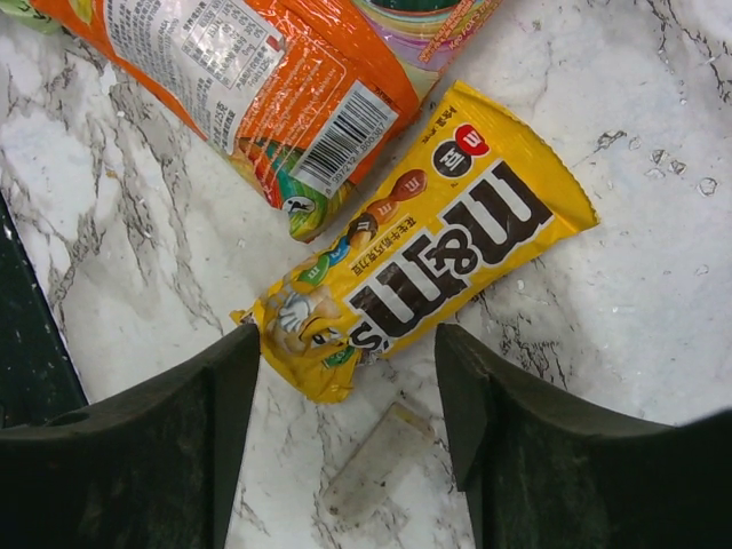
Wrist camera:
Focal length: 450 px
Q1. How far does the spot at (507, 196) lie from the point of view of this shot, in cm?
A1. About 14.5 cm from the camera.

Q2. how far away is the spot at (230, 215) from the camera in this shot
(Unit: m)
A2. It's 0.184 m away.

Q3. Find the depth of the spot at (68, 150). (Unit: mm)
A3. I'd say 194 mm.

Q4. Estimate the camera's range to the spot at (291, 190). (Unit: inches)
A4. Somewhere near 5.8 in.

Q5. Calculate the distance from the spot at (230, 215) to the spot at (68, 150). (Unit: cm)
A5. About 8.1 cm, straight-line.

